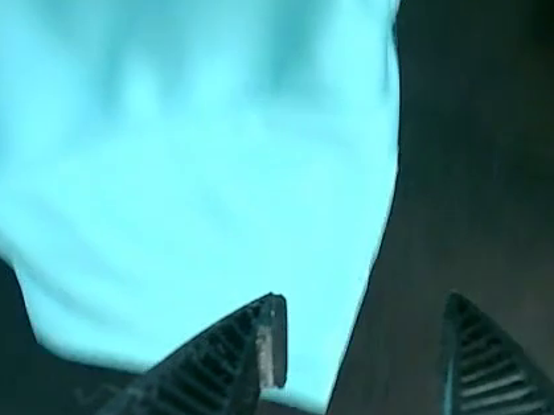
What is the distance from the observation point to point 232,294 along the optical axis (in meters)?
0.223

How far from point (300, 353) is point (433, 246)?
0.211 ft

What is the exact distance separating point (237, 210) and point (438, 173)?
0.073 m

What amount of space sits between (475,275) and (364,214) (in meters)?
0.047

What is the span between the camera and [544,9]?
193 millimetres

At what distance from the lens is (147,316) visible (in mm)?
226

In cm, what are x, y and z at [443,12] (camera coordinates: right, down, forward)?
(5.5, -6.5, 19.6)

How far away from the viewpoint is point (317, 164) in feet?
0.691

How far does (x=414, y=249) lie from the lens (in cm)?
21.3

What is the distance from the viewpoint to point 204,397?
0.100 meters

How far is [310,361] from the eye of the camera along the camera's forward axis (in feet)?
0.737

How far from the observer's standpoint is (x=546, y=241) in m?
0.209

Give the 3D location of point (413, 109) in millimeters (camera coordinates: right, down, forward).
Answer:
(47, -34, 203)

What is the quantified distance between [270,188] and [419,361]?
87 millimetres

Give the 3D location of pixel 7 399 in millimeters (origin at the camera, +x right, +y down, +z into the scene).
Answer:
(-101, 73, 234)

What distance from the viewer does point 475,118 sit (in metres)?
0.202

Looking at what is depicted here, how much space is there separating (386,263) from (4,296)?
0.139m

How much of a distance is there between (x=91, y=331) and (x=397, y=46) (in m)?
0.150
